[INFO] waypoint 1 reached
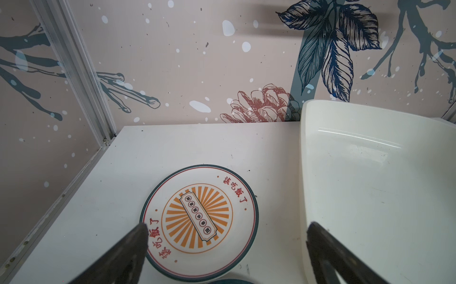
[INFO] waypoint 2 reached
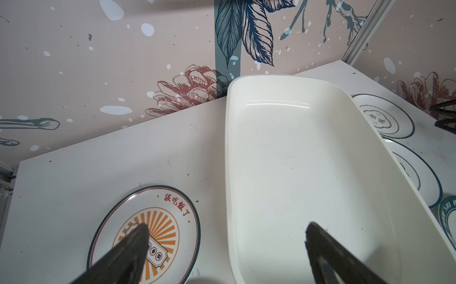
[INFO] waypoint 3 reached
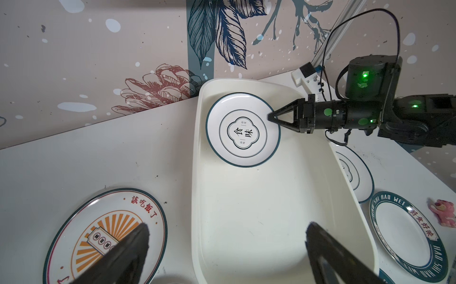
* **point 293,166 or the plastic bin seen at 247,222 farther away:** point 293,166
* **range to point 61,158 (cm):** 35.1
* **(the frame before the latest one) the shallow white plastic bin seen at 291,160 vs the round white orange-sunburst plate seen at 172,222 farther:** shallow white plastic bin
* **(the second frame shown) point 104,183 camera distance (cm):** 34.3
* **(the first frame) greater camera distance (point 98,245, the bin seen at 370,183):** bin seen at 370,183
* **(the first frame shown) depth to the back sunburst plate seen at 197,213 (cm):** 25.9
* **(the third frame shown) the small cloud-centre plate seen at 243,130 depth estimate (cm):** 42.0
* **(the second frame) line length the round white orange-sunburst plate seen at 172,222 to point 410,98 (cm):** 90.0
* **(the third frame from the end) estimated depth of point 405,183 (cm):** 32.3
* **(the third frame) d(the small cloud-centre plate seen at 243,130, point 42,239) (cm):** 42.9
